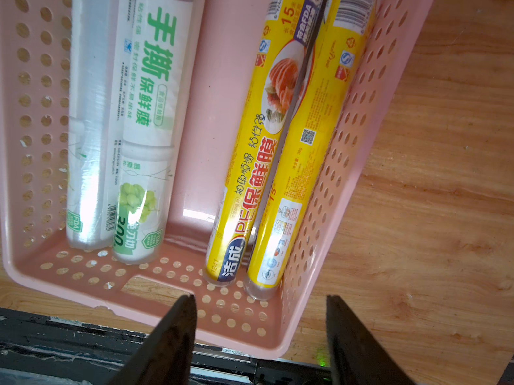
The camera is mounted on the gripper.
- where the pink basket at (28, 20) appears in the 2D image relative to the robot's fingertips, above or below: Above.
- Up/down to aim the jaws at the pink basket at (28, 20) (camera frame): Up.
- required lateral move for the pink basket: Left.
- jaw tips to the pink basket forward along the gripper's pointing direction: 12cm.
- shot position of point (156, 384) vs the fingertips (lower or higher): Lower.
